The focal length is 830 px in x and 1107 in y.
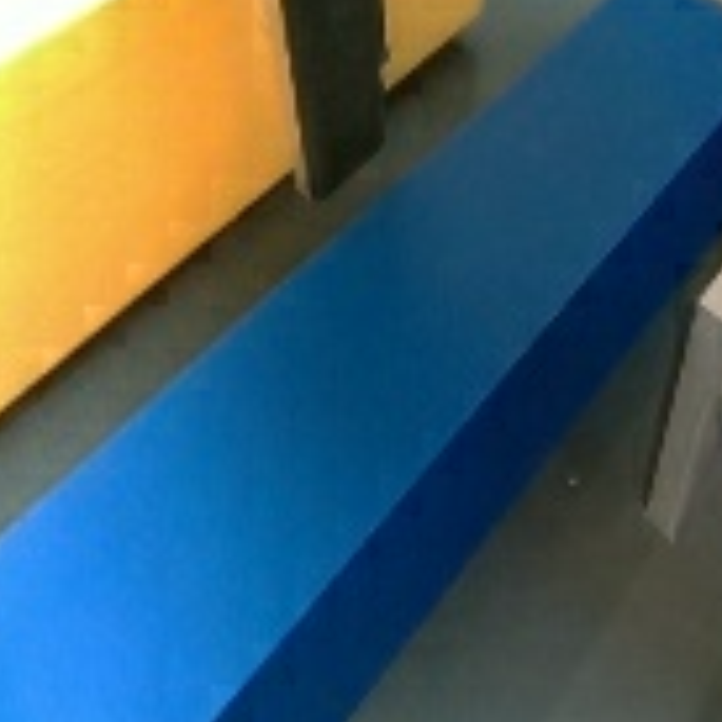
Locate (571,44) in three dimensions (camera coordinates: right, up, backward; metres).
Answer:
(0.045, 0.051, -0.178)

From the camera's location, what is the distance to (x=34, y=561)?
113 millimetres

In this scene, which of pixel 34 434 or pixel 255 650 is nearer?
pixel 255 650

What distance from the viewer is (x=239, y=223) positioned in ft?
0.672

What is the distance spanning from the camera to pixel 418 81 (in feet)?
0.774

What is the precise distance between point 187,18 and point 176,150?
0.067ft

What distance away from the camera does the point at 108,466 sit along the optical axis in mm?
121

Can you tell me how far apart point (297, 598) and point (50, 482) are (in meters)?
0.077

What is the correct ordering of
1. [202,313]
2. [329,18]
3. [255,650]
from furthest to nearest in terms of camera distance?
1. [202,313]
2. [329,18]
3. [255,650]

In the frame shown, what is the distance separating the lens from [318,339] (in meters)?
0.133

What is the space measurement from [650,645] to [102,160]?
0.125 metres

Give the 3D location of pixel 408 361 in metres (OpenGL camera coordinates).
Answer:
(0.008, 0.000, -0.131)

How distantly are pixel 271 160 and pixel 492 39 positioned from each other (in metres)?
0.082

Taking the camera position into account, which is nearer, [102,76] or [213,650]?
[213,650]

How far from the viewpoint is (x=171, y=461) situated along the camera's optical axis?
12.1cm

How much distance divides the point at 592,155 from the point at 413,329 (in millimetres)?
50

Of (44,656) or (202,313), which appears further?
(202,313)

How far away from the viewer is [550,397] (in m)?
0.152

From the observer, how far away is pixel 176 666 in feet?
0.341

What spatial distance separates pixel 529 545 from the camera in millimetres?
156

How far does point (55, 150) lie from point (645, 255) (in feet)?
0.369

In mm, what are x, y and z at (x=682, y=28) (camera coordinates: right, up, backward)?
(71, 55, -182)

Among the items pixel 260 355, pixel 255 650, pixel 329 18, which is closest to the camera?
pixel 255 650
